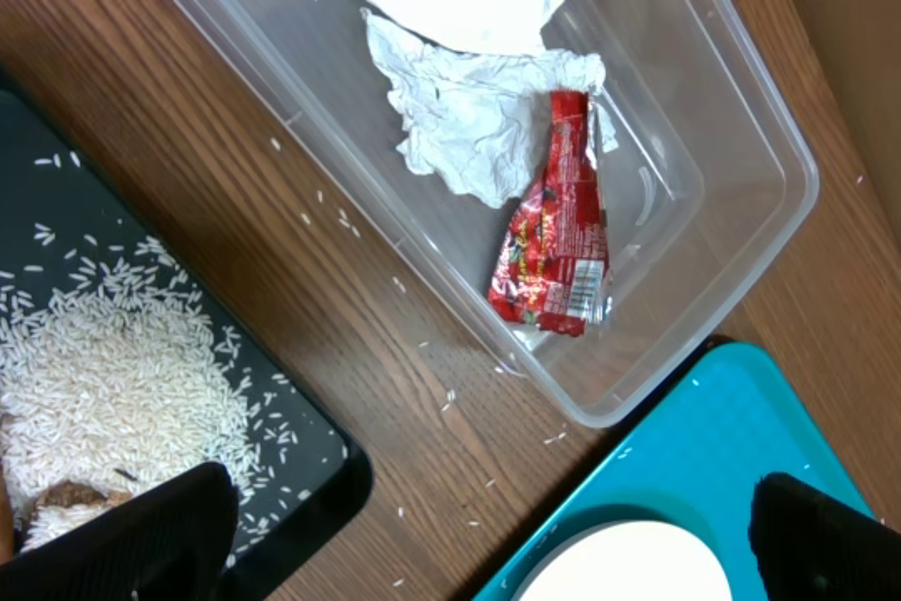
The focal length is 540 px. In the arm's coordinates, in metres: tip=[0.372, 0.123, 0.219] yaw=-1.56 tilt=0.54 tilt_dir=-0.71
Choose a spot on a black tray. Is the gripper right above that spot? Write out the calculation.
Black tray: at (20, 192)
Going straight down, the gripper lands at: (346, 338)
Gap right in the picture: about -0.144 m
Gap up in the picture: about 0.073 m
Picture right, in the arm's axes = (cos(yaw), sin(yaw)) = (cos(-1.56), sin(-1.56)) = (0.011, -1.000)
Picture up, in the arm's axes = (-sin(yaw), cos(yaw)) = (1.000, 0.011)
Move = gap right * picture right + gap up * picture up = -0.144 * (0.011, -1.000) + 0.073 * (1.000, 0.011) = (0.071, 0.145) m
Target = tip + move = (0.372, 0.123) + (0.071, 0.145) = (0.443, 0.268) m
Length of the move = sqrt(0.071^2 + 0.145^2) = 0.161 m
Lined up (within 0.02 m)? 0.161 >= 0.02, so no
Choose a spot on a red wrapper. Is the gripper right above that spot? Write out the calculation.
Red wrapper: at (551, 269)
Going straight down, the gripper lands at: (346, 338)
Gap right in the picture: about 0.112 m
Gap up in the picture: about 0.039 m
Picture right, in the arm's axes = (cos(yaw), sin(yaw)) = (cos(-1.56), sin(-1.56)) = (0.011, -1.000)
Picture up, in the arm's axes = (-sin(yaw), cos(yaw)) = (1.000, 0.011)
Move = gap right * picture right + gap up * picture up = 0.112 * (0.011, -1.000) + 0.039 * (1.000, 0.011) = (0.040, -0.112) m
Target = tip + move = (0.372, 0.123) + (0.040, -0.112) = (0.412, 0.011) m
Length of the move = sqrt(0.040^2 + (-0.112)^2) = 0.119 m
Lined up (within 0.02 m)? 0.119 >= 0.02, so no
